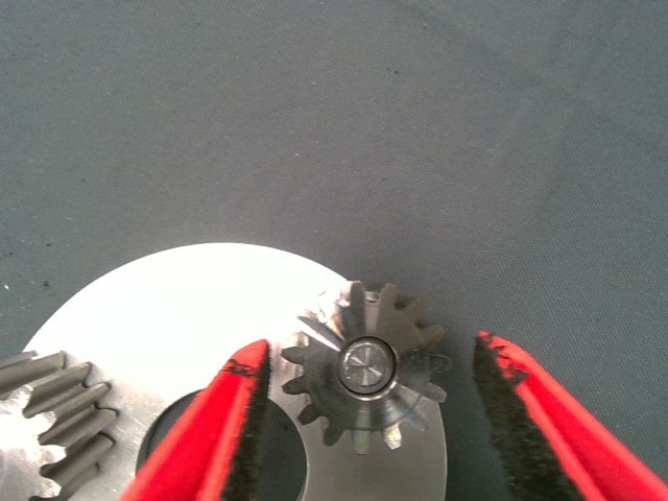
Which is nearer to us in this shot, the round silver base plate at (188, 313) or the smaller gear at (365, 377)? smaller gear
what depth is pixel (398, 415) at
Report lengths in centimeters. 8.9
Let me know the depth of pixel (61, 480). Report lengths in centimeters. 9.4
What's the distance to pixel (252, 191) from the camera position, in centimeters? 13.6
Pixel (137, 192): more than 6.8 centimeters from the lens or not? Yes
